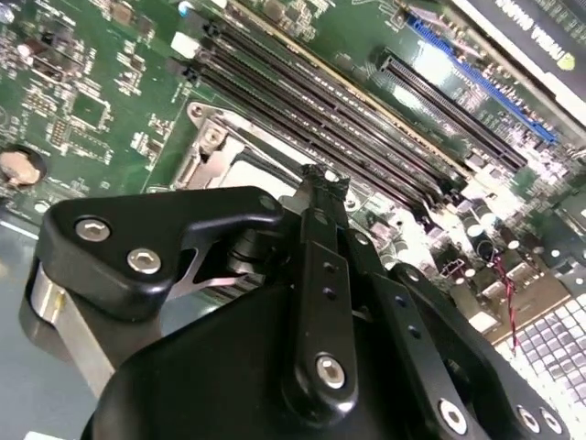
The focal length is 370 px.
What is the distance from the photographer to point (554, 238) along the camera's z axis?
0.669 feet

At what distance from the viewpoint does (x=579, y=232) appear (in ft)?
0.604

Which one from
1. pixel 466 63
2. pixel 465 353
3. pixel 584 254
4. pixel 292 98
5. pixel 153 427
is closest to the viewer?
pixel 153 427

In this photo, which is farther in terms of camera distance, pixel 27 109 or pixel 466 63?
pixel 27 109

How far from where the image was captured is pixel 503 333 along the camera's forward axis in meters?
0.212

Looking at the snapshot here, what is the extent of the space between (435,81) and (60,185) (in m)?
0.203

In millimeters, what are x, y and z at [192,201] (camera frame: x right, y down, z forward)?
(-26, -5, 97)

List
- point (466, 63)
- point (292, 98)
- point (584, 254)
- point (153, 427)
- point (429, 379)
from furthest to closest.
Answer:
point (584, 254), point (292, 98), point (466, 63), point (429, 379), point (153, 427)

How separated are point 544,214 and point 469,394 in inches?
6.32

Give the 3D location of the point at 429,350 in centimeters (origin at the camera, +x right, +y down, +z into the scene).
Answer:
(3.0, 2.9, 7.8)

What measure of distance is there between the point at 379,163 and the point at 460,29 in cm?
9.6

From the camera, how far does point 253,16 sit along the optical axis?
145 mm

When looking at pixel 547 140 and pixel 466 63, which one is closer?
pixel 466 63

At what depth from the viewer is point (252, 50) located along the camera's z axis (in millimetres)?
155

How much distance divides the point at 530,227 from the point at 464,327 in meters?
0.145

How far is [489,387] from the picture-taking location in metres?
0.082

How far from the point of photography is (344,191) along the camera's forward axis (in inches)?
5.92

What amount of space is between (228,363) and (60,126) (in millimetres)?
174

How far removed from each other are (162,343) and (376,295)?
5.2 cm

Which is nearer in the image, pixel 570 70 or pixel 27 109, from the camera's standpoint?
pixel 570 70

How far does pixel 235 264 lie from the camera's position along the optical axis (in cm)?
10.8

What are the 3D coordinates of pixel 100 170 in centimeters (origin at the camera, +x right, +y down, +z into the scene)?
(-10.3, -2.6, 19.5)

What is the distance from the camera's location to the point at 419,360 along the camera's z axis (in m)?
0.073
